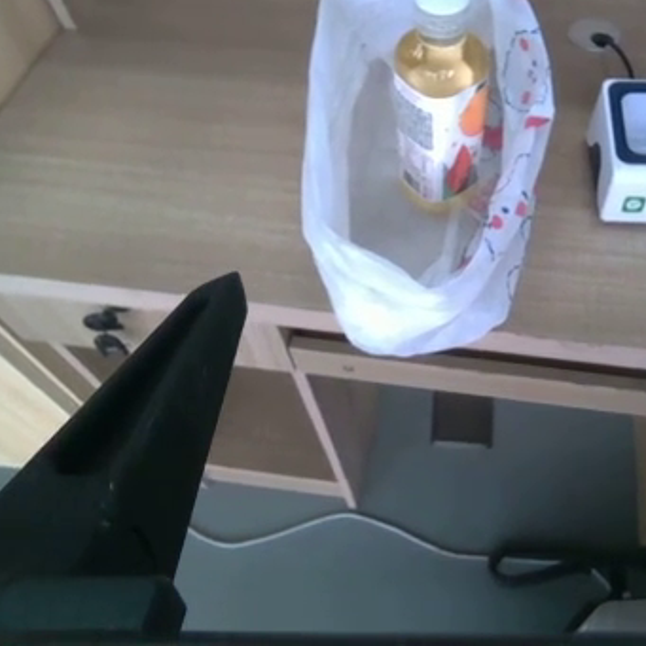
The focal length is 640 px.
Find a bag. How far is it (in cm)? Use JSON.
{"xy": [451, 287], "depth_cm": 40.7}
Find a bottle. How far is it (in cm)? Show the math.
Location: (444, 59)
Opposite edges: (395, 94), (485, 98)
Span in pixels = sqrt((485 - 395)^2 + (98 - 94)^2) = 90 px
Real span: about 6.5 cm
Distance = focal length * real span / span in pixels = 640 * 6.5 / 90 = 46.2 cm
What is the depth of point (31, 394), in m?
0.753
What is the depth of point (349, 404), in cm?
91.4
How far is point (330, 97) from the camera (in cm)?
47.1
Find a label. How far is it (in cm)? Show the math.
Location: (438, 124)
Opposite edges: (398, 140), (482, 140)
Span in pixels = 482 - 398 = 84 px
Real span: about 6.4 cm
Distance = focal length * real span / span in pixels = 640 * 6.4 / 84 = 48.8 cm
